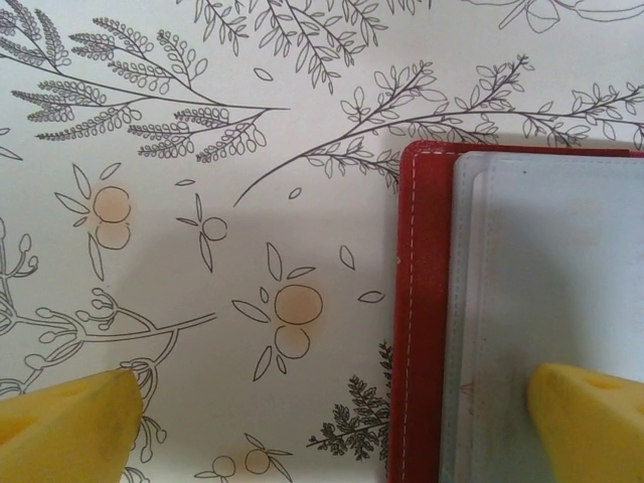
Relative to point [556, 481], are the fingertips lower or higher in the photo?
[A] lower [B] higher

B

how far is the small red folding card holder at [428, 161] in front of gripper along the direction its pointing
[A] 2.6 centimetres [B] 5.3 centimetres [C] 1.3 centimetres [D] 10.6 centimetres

A

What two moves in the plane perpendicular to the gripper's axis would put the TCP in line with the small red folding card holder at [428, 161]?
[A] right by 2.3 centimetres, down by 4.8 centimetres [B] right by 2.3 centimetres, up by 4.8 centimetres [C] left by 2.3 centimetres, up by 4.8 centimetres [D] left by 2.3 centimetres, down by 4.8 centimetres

B

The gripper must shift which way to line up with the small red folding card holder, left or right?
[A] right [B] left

A

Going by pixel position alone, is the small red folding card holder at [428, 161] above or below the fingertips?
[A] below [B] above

B

